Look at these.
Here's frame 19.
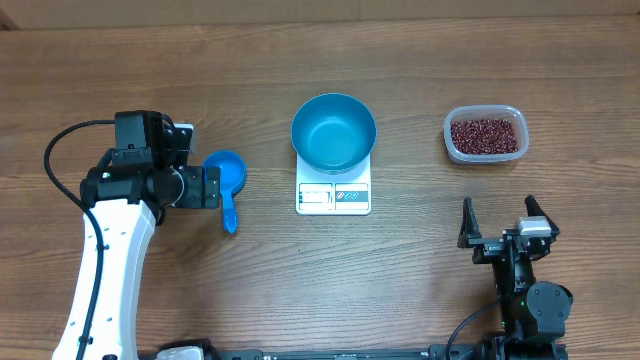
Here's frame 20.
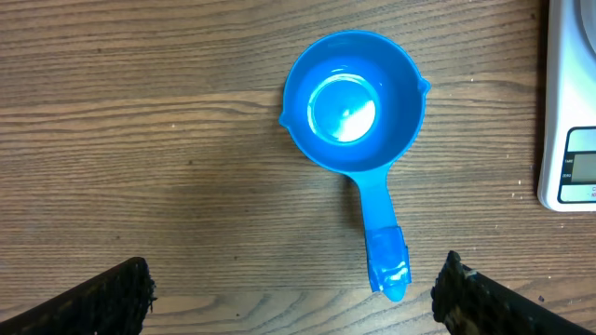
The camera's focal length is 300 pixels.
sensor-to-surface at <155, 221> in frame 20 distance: 24 centimeters
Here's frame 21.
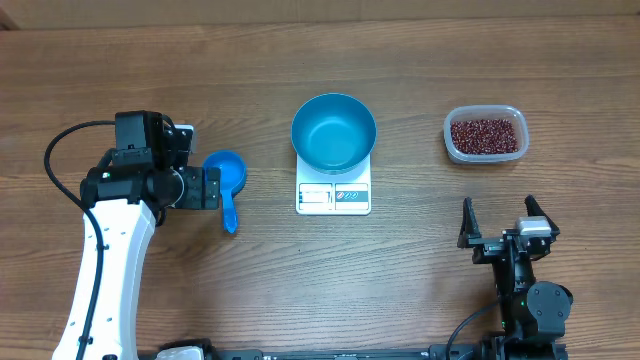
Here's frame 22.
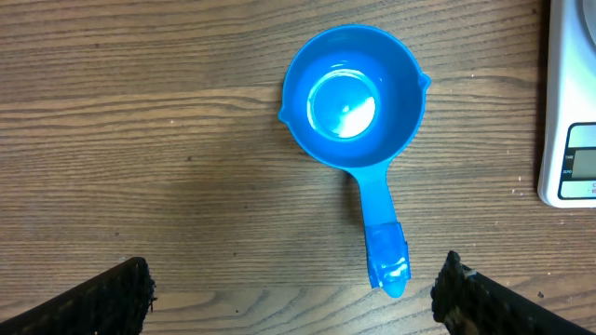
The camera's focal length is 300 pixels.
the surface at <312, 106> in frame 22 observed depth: 22 centimeters
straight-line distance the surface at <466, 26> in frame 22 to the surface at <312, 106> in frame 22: 13 centimeters
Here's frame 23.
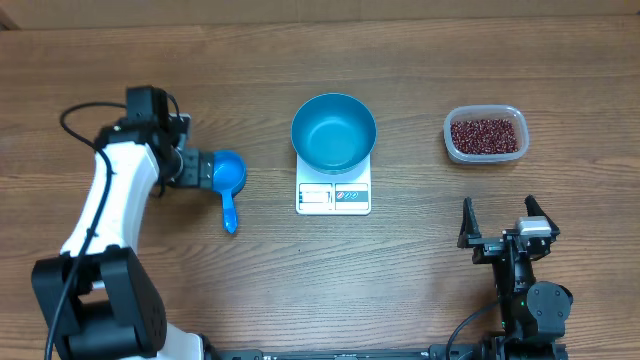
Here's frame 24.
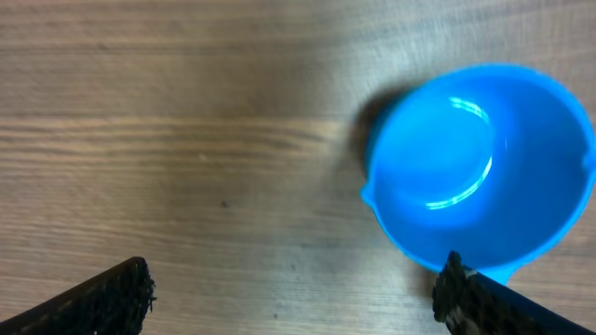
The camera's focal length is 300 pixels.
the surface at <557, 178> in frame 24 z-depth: 13 centimeters
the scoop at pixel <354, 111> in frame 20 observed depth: 23 centimeters
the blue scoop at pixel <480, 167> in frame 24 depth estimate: 16 centimeters
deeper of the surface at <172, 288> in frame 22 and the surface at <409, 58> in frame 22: the surface at <172, 288> in frame 22
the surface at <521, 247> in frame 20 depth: 24 centimeters
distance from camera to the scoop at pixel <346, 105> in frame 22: 22 centimeters
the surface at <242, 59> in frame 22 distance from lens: 23 centimeters
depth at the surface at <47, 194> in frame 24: 19 centimeters
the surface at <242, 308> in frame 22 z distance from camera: 25 centimeters
